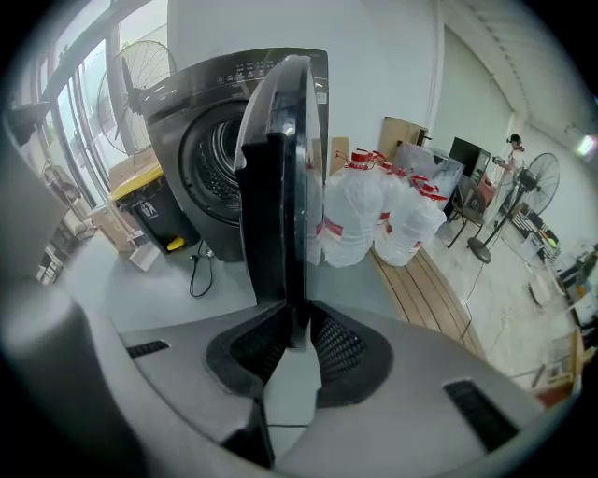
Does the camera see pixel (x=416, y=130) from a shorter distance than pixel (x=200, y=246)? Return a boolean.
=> false
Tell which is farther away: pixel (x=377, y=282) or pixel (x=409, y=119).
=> pixel (x=409, y=119)
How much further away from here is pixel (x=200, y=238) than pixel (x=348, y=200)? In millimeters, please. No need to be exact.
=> about 421 mm
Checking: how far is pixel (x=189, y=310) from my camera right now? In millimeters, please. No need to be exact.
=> about 558 mm
